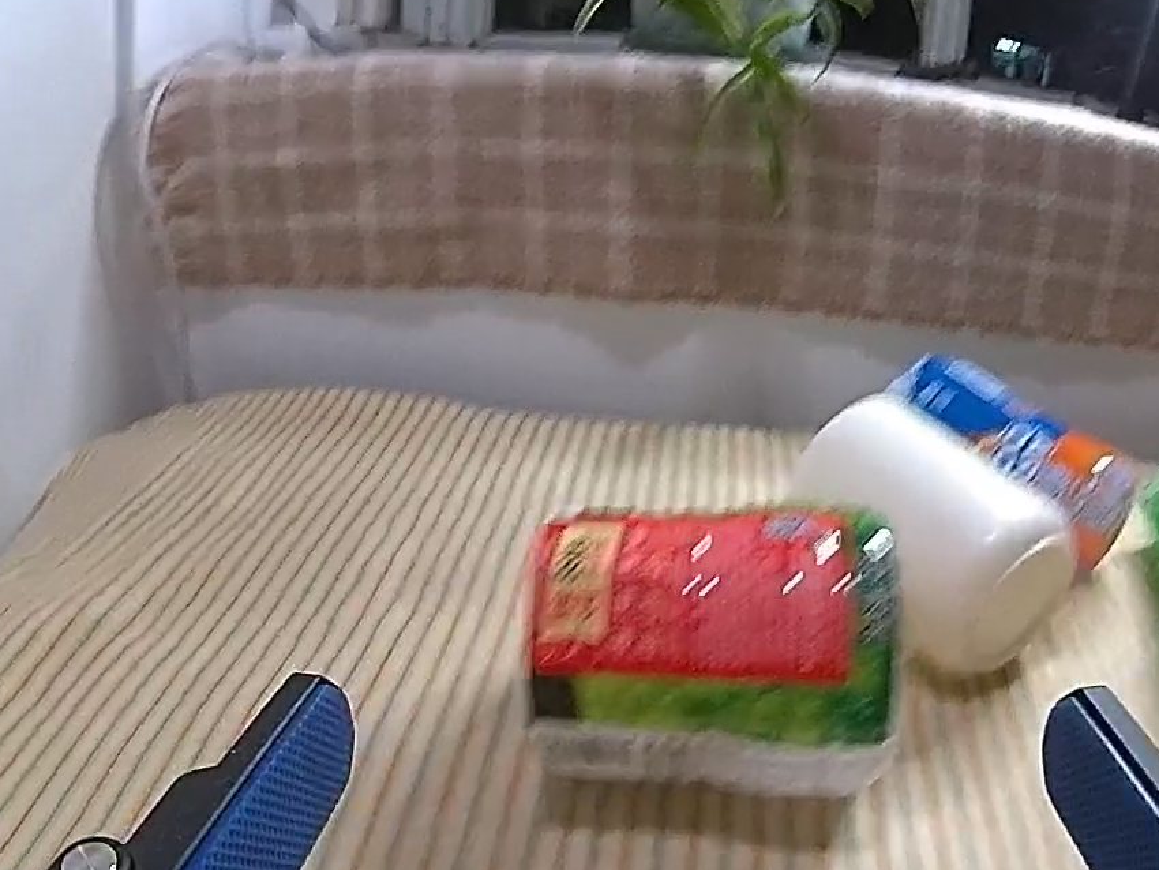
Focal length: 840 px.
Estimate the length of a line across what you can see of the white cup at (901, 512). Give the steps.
Actual size ≈ 10.9 cm
Edge pixels: (811, 443), (1041, 620)
Size in the image = √((1041 − 811)² + (620 − 443)²) = 290 px
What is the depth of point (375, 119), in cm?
41.9
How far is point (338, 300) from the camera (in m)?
0.47
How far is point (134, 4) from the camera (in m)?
0.38
